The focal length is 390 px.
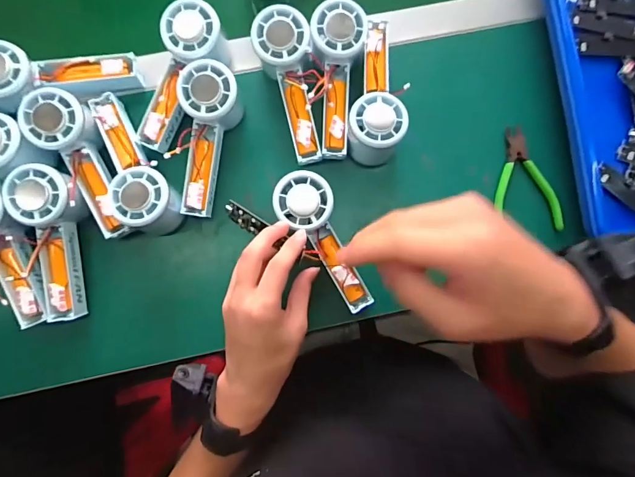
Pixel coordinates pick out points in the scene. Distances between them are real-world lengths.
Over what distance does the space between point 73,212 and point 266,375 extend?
10.45 inches

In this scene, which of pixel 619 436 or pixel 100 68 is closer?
pixel 619 436

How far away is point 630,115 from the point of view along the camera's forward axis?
0.42 m

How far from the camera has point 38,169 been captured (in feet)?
1.20

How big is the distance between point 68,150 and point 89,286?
0.14 metres

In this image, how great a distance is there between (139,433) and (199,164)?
1.757ft

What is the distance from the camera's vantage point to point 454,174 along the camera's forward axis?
1.415 feet

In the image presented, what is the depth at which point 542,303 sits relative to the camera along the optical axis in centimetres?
21.5

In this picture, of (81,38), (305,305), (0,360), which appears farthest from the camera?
(81,38)

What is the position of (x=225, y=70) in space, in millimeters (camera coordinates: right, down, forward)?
(-89, -163, 377)

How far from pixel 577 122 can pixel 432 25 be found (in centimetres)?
18.7

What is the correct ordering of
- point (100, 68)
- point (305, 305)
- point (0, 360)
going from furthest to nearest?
point (0, 360), point (100, 68), point (305, 305)

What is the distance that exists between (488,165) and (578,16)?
186 mm

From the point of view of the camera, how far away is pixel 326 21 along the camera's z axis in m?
0.38

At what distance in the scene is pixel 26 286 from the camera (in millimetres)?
388

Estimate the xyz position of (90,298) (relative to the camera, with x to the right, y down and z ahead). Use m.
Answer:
(-0.245, 0.065, 0.421)

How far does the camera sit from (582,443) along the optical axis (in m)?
0.28

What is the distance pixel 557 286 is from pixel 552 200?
0.821ft

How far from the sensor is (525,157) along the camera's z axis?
428mm

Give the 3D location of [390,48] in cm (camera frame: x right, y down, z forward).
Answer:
(7.9, -20.5, 41.4)

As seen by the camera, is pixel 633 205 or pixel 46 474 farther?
pixel 46 474

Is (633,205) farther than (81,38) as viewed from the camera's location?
No

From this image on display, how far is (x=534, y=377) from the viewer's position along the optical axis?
13.77 inches
